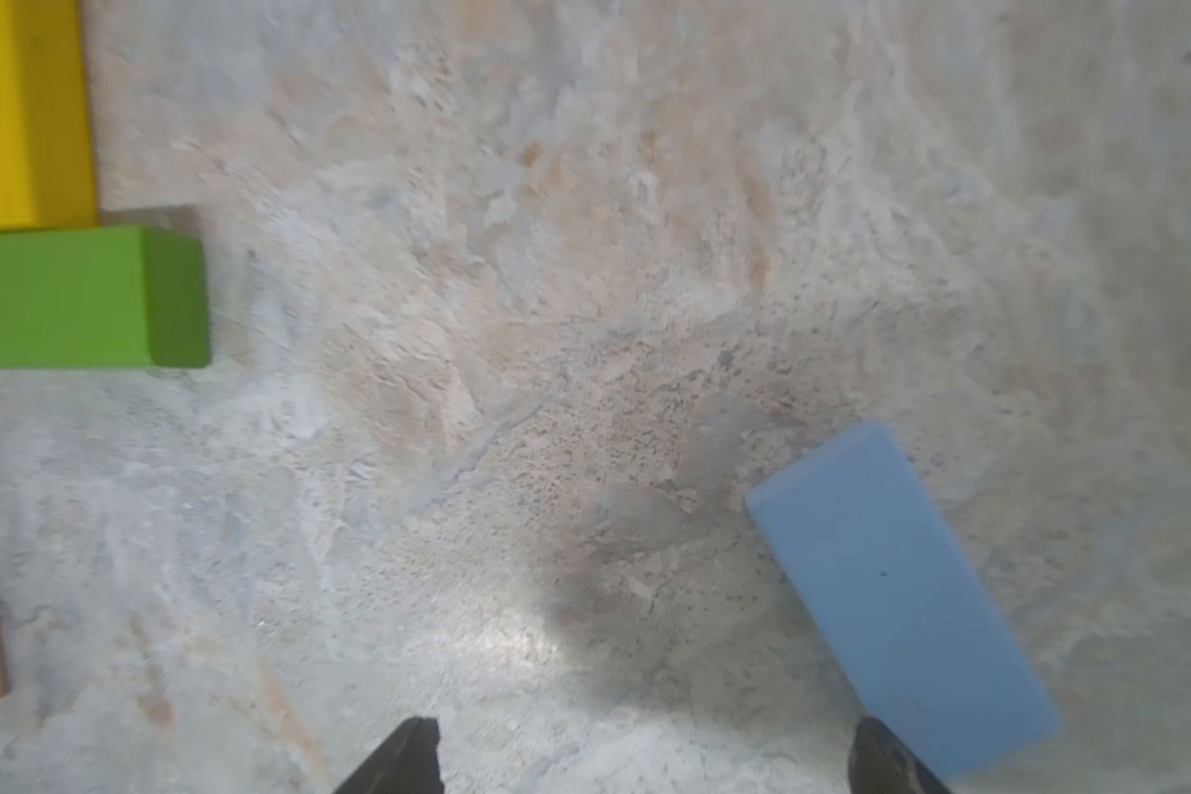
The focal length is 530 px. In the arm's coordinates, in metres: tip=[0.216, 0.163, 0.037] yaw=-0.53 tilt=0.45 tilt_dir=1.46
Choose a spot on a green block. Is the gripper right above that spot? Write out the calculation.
Green block: at (67, 297)
Where the gripper would land: (664, 666)
Gap right in the picture: about -0.139 m
Gap up in the picture: about 0.079 m
Picture right, in the arm's axes = (cos(yaw), sin(yaw)) = (cos(-0.53), sin(-0.53)) = (0.863, -0.506)
Picture up, in the arm's axes = (-sin(yaw), cos(yaw)) = (0.506, 0.863)
Move = gap right * picture right + gap up * picture up = -0.139 * (0.863, -0.506) + 0.079 * (0.506, 0.863) = (-0.080, 0.139) m
Goal = tip + move = (0.216, 0.163) + (-0.080, 0.139) = (0.136, 0.302) m
Distance to move = sqrt((-0.080)^2 + 0.139^2) = 0.160 m
Lined up (within 0.02 m)? 0.160 >= 0.02, so no
